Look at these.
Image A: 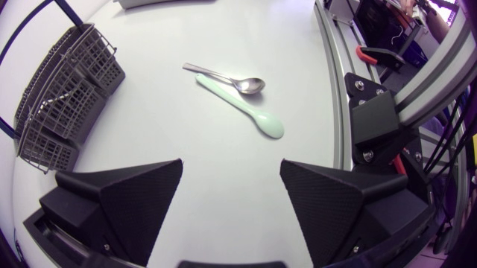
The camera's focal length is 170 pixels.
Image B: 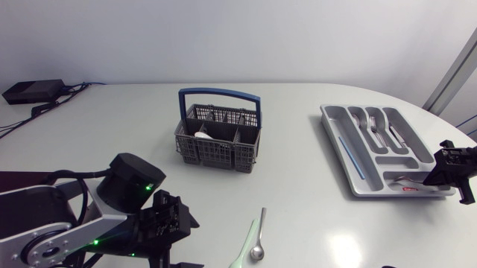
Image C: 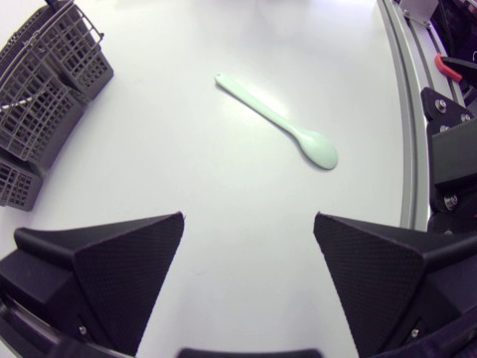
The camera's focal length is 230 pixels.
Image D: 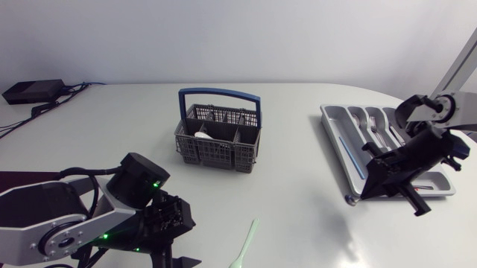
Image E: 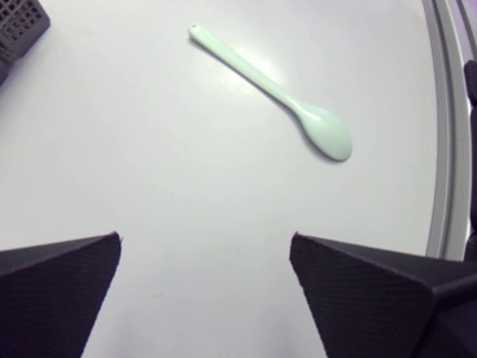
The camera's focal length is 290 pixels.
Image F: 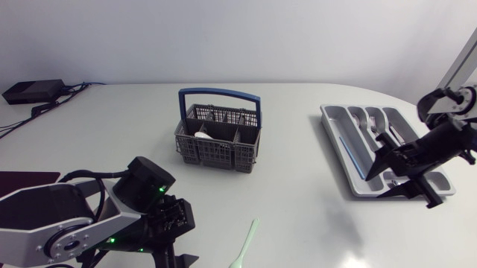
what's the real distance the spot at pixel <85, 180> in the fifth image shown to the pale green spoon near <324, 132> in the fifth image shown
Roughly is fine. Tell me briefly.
roughly 151 mm
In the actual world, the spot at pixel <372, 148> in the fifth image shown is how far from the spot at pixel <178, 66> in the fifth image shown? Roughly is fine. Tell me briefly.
They're about 140 mm apart.
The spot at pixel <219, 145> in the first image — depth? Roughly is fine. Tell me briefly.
Estimated at 191 mm.
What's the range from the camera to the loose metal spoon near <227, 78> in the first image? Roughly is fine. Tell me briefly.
Roughly 226 mm.
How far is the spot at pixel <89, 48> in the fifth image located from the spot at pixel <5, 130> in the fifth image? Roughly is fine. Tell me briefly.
The distance is about 93 mm.
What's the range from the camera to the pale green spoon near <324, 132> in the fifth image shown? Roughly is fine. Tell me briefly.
Close to 174 mm.
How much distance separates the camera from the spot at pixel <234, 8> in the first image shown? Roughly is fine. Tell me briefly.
Looks like 315 mm.
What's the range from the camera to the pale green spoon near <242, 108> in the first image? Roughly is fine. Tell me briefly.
Around 207 mm.
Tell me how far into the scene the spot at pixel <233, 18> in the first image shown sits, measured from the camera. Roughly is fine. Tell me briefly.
298 mm or so.
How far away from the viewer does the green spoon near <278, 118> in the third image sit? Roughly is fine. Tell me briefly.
About 189 mm from the camera.
